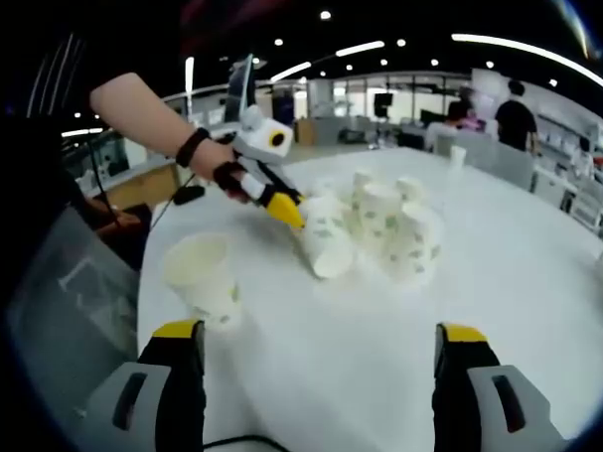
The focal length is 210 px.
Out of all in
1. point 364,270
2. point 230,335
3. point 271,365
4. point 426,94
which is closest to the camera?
point 271,365

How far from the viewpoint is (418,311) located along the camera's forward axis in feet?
0.595

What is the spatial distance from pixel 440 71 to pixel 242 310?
577.0 cm

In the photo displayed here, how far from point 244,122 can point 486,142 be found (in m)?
1.029

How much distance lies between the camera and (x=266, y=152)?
0.295 meters

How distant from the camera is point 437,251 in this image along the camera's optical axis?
0.200 meters

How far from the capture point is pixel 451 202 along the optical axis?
40.4cm

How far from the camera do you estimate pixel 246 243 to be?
0.321 meters

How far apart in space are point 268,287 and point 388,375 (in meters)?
0.161

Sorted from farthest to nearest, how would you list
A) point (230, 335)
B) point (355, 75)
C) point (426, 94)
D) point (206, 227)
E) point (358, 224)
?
point (355, 75), point (426, 94), point (206, 227), point (358, 224), point (230, 335)

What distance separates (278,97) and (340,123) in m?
1.890

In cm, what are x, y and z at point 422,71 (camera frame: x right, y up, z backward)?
(283.8, 384.7, -344.7)

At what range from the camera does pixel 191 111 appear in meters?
4.668

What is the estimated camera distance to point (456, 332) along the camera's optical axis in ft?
0.251

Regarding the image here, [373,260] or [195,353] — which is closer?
[195,353]

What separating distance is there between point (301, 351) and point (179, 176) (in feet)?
7.011

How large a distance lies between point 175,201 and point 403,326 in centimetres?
57.5

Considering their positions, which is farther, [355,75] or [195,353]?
[355,75]

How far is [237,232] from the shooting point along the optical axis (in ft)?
1.148

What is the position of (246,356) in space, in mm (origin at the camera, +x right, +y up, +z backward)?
(-52, -117, -160)

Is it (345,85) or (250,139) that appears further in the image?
(345,85)

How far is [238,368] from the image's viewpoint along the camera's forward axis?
149 mm

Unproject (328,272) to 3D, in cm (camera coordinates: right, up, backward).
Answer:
(3.1, -5.4, -24.0)
